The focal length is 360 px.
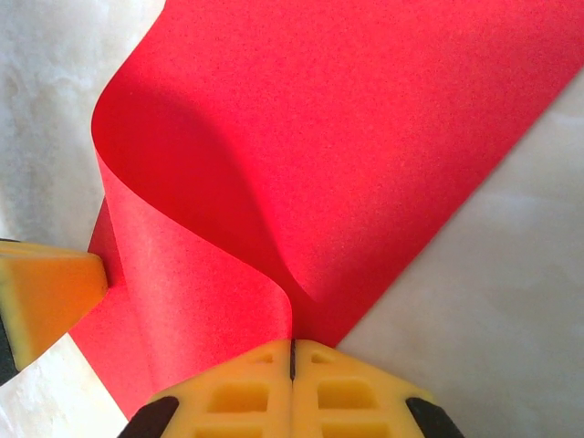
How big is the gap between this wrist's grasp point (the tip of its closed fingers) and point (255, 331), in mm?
13

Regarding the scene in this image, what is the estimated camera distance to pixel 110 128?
109 mm

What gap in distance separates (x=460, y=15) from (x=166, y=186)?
0.081 m

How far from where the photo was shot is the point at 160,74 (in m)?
0.099

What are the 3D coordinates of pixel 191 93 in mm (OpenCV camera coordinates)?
(-27, -34, 94)

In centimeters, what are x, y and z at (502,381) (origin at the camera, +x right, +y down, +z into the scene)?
(4.2, 3.2, 7.0)

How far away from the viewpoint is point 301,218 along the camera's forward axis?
0.085 meters

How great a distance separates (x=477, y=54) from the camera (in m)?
0.063

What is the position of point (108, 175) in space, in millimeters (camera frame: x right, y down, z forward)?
(-57, -15, 111)

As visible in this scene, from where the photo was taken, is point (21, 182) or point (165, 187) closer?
point (165, 187)

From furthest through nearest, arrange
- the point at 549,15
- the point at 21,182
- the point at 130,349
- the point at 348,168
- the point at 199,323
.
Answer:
the point at 21,182, the point at 130,349, the point at 199,323, the point at 348,168, the point at 549,15

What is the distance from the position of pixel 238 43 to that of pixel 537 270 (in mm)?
80

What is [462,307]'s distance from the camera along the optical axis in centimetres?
7.2

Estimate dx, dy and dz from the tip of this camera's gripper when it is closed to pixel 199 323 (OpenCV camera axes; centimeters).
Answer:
(-2.7, -0.7, 0.7)

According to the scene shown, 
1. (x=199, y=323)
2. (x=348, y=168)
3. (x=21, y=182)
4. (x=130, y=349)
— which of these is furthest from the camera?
(x=21, y=182)

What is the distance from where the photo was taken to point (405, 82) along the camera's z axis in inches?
2.73

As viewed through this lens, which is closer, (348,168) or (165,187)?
(348,168)

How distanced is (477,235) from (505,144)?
17 millimetres

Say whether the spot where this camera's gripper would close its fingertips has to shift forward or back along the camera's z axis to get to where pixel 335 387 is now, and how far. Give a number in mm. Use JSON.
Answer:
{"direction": "back", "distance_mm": 23}

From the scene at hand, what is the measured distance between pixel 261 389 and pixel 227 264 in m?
0.036

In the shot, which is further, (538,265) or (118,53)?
(118,53)

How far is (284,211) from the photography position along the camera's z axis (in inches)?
3.43

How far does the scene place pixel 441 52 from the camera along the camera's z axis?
66 mm

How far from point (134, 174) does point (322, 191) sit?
60mm

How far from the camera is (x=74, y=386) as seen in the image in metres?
0.171

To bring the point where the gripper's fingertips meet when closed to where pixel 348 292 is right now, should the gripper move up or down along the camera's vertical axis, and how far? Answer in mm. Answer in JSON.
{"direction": "up", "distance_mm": 19}
